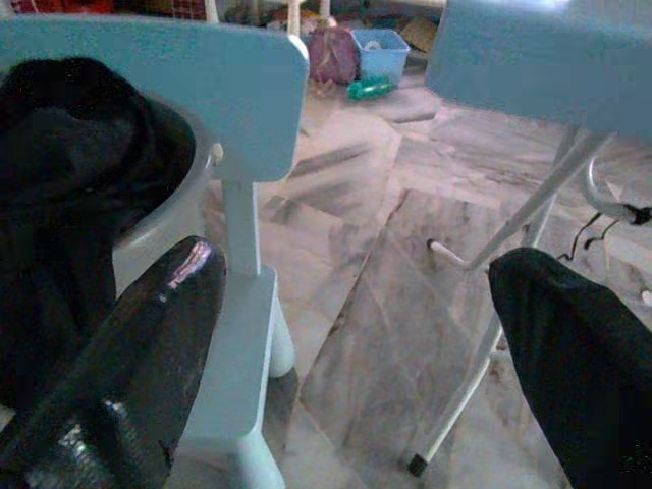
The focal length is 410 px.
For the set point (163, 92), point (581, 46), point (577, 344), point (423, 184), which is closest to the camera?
point (577, 344)

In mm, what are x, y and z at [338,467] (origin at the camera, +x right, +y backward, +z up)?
(22, -751, -411)

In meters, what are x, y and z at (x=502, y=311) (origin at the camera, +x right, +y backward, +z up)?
(0.042, -0.098, -0.017)

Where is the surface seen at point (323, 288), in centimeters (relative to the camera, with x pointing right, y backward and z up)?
(-0.8, -103.1, -11.9)

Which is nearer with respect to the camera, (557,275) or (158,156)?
(557,275)

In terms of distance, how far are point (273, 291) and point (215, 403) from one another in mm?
194

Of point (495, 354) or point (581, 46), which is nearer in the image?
point (581, 46)

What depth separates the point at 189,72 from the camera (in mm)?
477

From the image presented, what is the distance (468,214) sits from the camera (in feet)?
4.18

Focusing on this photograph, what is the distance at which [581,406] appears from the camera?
0.231 ft

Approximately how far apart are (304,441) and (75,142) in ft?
2.28

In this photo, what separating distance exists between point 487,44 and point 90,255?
237 millimetres

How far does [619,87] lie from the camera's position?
6.35 inches

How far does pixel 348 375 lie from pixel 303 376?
0.317 feet

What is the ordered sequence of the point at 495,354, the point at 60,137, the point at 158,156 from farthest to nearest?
the point at 495,354, the point at 158,156, the point at 60,137

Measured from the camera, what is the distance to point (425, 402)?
0.84 m

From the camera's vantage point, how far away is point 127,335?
63mm

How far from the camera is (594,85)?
16.3cm

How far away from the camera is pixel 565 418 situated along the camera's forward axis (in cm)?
7.5

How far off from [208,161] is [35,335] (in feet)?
0.60

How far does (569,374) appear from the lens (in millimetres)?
73

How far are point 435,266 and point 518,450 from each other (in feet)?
1.53

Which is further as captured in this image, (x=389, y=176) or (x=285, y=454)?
(x=389, y=176)
